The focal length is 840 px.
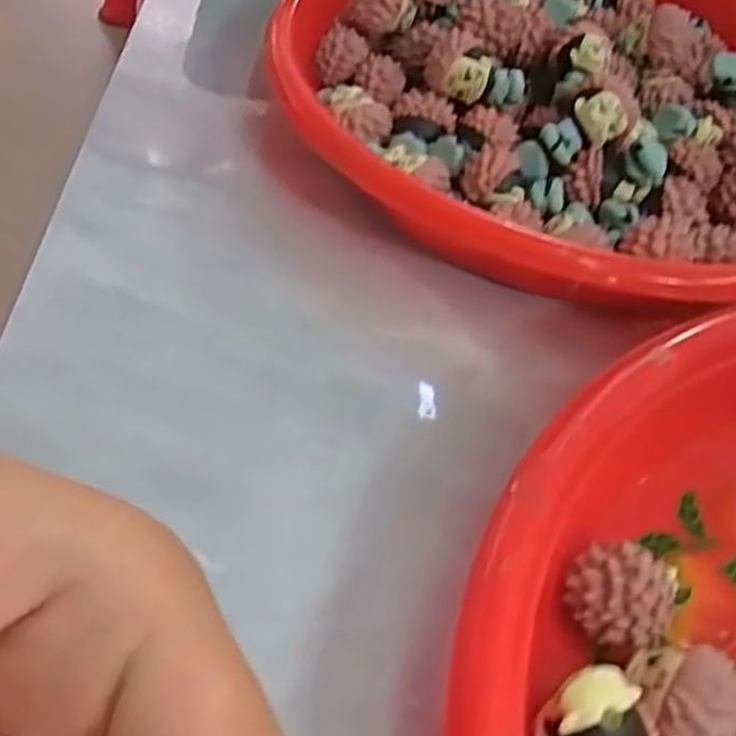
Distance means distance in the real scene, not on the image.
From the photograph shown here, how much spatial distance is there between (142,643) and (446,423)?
0.364 ft

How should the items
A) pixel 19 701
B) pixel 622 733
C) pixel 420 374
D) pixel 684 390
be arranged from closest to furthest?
pixel 19 701 → pixel 622 733 → pixel 684 390 → pixel 420 374

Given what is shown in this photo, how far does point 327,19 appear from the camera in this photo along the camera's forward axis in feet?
0.883

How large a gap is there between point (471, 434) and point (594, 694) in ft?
0.225

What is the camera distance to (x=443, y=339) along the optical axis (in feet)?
0.705

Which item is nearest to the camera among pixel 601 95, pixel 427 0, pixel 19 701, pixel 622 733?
pixel 19 701

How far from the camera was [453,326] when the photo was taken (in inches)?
8.58

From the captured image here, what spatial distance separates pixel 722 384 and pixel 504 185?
0.080 meters

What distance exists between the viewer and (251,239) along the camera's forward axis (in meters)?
0.231

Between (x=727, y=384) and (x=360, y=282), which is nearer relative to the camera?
(x=727, y=384)

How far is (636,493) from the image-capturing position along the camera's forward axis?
0.628ft

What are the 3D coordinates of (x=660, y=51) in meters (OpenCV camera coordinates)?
(0.096, -0.104, 0.266)

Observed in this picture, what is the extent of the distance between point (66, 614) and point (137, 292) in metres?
0.126

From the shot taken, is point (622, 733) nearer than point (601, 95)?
Yes

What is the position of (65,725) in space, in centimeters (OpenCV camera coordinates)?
(-3.4, 4.0, 9.8)

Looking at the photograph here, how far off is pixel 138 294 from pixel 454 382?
8.3 centimetres

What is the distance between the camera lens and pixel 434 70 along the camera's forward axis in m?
0.242

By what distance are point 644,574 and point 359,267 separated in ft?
0.367

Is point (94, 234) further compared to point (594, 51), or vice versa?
point (594, 51)

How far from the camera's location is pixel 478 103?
0.805ft

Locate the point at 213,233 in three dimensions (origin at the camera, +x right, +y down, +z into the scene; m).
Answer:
(-0.042, -0.037, 0.230)

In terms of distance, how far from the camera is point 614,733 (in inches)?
5.40

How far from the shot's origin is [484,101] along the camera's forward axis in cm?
24.6
